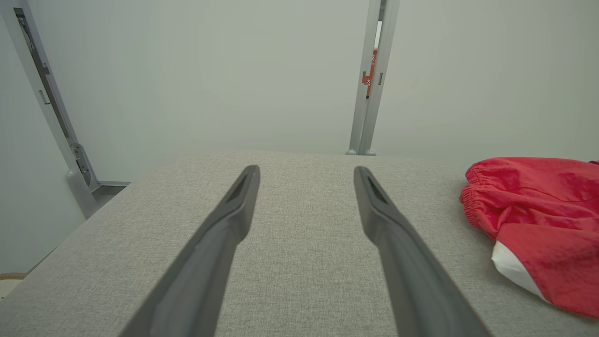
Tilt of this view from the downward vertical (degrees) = 60°
